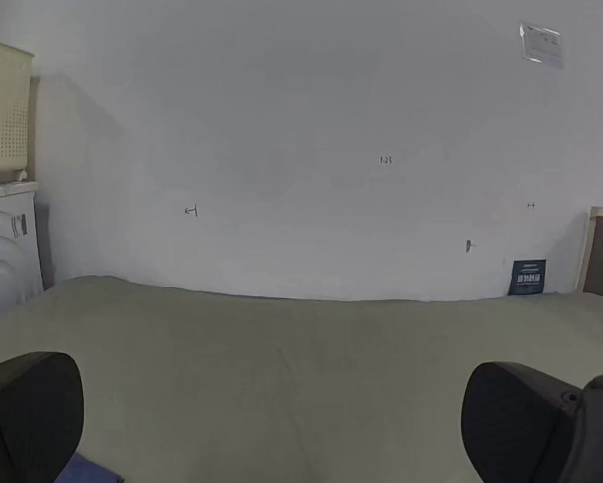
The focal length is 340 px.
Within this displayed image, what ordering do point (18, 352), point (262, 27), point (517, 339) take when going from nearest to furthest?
point (18, 352) → point (517, 339) → point (262, 27)

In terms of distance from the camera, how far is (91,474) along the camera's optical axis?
1.180ft

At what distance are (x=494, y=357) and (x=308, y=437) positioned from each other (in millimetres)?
523

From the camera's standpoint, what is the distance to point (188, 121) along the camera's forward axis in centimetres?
105.7

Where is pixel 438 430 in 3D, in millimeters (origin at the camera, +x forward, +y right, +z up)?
(524, 247, -342)

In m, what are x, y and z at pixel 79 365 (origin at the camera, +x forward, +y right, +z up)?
(0.603, -0.470, -0.284)

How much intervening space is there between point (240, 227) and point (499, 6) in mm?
1294

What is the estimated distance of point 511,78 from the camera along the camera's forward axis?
1.010 metres

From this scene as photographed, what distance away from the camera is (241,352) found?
775 millimetres

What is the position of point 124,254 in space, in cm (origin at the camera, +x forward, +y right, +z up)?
(116.8, -66.2, -6.2)

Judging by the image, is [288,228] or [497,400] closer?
[497,400]

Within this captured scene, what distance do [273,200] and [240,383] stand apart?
63.0cm

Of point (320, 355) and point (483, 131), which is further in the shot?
point (483, 131)

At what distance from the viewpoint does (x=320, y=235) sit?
1.140 m

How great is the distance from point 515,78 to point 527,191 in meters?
0.426

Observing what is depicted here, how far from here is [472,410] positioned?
8.4cm

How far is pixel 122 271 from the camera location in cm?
118.3

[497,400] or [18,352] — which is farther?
[18,352]

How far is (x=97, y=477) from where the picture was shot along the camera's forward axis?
359 mm

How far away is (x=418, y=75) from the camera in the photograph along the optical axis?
101.7 cm

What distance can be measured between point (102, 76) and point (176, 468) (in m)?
1.253

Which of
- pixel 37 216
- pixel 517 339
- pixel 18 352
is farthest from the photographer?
pixel 37 216

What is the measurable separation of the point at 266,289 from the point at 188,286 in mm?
285
